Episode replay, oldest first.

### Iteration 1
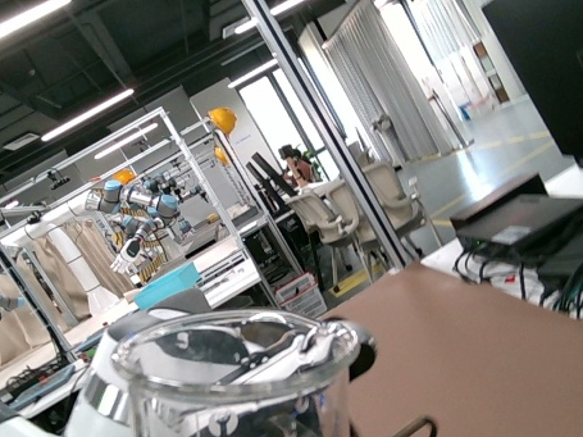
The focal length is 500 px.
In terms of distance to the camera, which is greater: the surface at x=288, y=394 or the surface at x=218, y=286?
surface at x=218, y=286
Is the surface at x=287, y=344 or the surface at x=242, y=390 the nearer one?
surface at x=242, y=390
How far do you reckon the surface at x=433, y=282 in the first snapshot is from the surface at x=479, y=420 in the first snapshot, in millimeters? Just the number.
484
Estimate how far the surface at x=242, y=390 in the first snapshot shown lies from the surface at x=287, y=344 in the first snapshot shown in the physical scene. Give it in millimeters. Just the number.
36

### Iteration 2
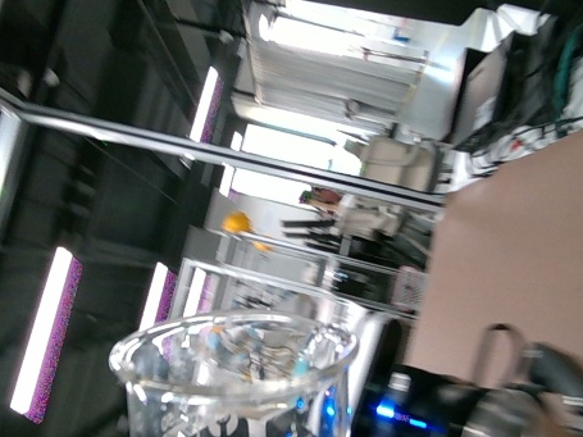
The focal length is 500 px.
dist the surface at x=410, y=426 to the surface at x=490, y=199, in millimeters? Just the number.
738
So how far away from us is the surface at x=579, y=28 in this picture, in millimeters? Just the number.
730
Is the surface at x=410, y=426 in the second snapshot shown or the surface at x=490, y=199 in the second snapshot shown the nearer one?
surface at x=410, y=426 in the second snapshot shown
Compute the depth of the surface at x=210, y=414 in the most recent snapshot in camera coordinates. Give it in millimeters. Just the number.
88
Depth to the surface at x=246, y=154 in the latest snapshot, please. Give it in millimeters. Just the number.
1273
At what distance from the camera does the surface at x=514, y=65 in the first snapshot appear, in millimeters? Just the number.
893
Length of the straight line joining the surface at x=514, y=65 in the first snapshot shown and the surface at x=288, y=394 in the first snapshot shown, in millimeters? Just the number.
945
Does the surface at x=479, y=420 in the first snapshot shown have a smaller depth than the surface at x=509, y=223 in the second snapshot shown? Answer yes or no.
Yes
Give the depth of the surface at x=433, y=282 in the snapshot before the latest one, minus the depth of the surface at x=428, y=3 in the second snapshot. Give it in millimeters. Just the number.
168
